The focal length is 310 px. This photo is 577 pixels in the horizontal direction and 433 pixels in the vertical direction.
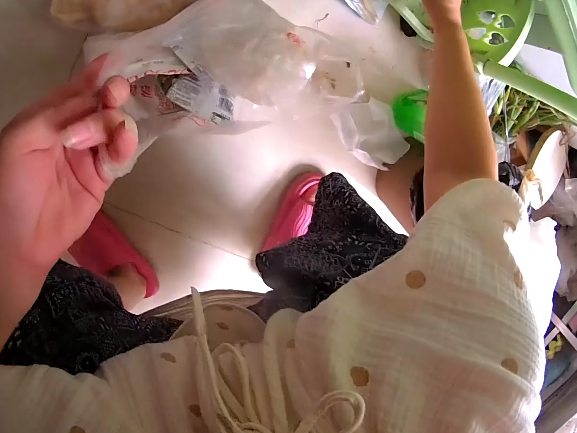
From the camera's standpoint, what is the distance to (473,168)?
0.276 meters

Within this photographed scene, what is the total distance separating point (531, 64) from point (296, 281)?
0.584m

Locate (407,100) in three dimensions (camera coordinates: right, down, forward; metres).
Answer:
(0.225, -0.215, 0.516)

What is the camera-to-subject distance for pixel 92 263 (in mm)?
472

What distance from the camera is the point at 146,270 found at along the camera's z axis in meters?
0.565

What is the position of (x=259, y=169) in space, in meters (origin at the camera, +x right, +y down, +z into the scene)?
(-0.053, -0.084, 0.549)

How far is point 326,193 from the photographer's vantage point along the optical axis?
0.357m

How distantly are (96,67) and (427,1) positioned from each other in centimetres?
38.0

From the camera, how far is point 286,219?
0.622 m

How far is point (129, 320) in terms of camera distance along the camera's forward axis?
11.84 inches

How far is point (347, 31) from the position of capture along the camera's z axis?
44.5cm

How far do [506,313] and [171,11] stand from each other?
0.473 meters

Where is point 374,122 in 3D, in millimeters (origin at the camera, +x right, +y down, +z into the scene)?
(165, -180, 552)

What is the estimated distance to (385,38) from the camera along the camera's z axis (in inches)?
18.21

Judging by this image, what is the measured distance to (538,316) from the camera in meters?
0.368
